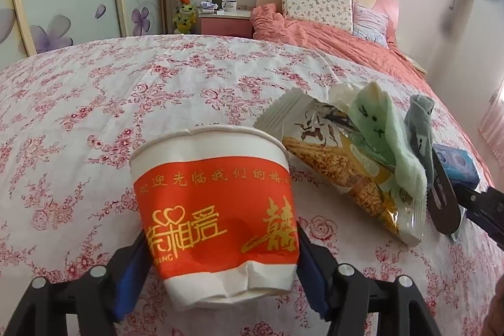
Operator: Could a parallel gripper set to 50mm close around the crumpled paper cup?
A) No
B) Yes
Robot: A) No
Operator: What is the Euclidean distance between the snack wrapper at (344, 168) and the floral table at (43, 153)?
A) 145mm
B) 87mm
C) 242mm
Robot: C) 242mm
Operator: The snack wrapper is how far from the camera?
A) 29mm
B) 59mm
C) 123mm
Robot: C) 123mm
